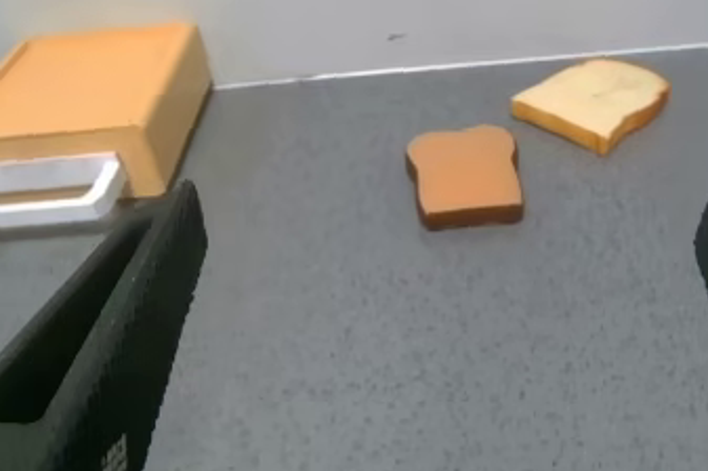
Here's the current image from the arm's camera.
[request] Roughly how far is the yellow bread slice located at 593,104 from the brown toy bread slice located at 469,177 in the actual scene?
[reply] Approximately 16.2 centimeters.
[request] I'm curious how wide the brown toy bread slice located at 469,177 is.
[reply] Approximately 8.3 centimeters.
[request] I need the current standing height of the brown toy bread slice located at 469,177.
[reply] Approximately 2.4 centimeters.
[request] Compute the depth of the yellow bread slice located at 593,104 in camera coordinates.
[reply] Approximately 63.5 centimeters.
